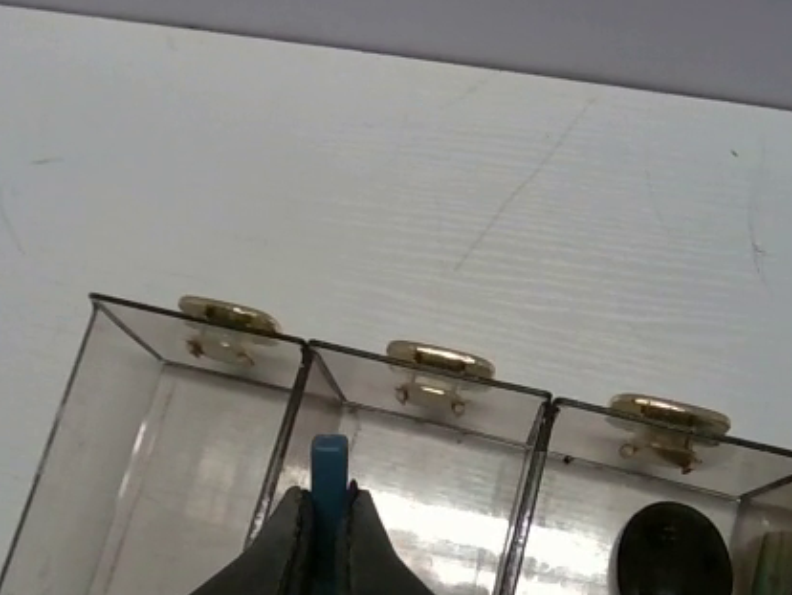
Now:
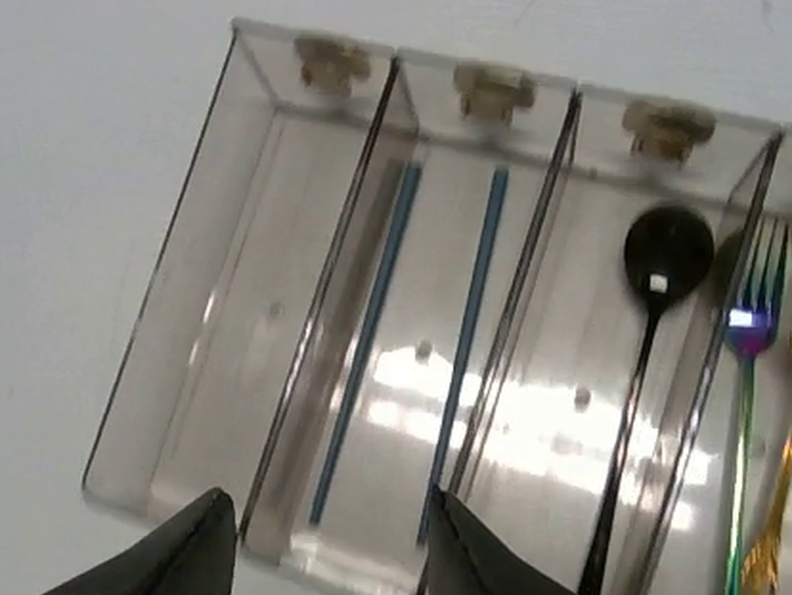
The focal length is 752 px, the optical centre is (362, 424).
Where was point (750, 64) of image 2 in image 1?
[746, 321]
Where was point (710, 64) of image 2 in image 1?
[698, 320]
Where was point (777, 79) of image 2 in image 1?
[780, 341]
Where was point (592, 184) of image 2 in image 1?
[565, 471]
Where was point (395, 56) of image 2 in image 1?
[307, 343]
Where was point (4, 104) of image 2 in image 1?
out of view
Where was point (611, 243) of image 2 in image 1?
[596, 552]
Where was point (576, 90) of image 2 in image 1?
[551, 401]
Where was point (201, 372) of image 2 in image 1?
out of view
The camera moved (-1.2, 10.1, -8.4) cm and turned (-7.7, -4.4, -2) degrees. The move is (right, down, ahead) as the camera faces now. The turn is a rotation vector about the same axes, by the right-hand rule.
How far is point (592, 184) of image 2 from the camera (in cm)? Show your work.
Same point in image 1: (565, 471)
Lens distortion: small
Without the rotation = (565, 471) rotated by (7.7, 4.4, 2) degrees = (628, 378)
Disparity in y = 378 - 184 = 194 px
Pixels from centre = 378 - 424 = -46 px
Depth = (focal length * move down - pixels from centre * move ahead) / disparity = (752 * 10.1 - (-46) * (-8.4)) / 194 = (7595.2 - 386.4) / 194 = 7208.8 / 194 = 37.2 cm
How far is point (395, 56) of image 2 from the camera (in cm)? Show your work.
Same point in image 1: (307, 343)
Lens distortion: small
Without the rotation = (307, 343) rotated by (7.7, 4.4, 2) degrees = (369, 238)
Disparity in y = 238 - 56 = 182 px
Pixels from centre = 238 - 424 = -186 px
Depth = (focal length * move down - pixels from centre * move ahead) / disparity = (752 * 10.1 - (-186) * (-8.4)) / 182 = (7595.2 - 1562.4) / 182 = 6032.8 / 182 = 33.1 cm
